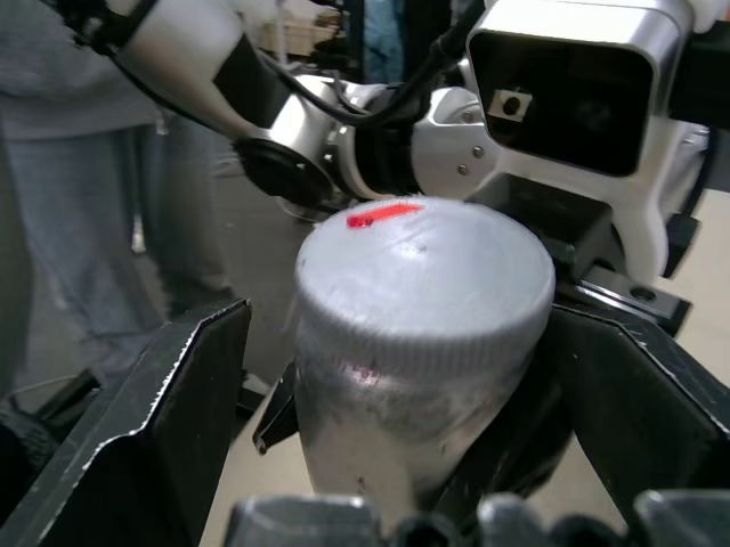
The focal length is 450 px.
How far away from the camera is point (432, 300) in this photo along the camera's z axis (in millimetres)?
79

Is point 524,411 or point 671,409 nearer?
point 671,409

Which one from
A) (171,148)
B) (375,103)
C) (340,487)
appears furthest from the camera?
(171,148)

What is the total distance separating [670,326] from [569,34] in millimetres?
71

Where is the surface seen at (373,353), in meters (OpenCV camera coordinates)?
(0.002, 0.013, 0.075)

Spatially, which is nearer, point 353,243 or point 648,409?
point 648,409

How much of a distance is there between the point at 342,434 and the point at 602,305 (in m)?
0.07

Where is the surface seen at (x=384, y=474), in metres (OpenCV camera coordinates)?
(0.005, 0.040, 0.088)

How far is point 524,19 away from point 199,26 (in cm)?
19.5

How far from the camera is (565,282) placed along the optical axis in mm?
114

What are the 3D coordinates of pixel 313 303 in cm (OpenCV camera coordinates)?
(-0.8, 0.5, 8.0)

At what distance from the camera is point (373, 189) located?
28.4 cm

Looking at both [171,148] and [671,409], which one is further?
[171,148]

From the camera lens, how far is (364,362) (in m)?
0.08

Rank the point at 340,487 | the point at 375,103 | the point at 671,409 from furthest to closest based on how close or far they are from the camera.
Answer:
the point at 375,103 > the point at 340,487 > the point at 671,409

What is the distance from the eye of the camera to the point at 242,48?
253 millimetres

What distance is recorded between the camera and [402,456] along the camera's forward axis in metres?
0.09

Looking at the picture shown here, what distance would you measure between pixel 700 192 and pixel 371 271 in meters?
0.18

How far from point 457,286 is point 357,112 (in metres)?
0.20

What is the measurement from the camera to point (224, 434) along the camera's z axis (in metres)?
0.08

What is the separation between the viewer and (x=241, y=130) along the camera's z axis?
270 millimetres

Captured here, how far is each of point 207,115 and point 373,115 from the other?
0.327 feet

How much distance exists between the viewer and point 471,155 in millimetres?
222
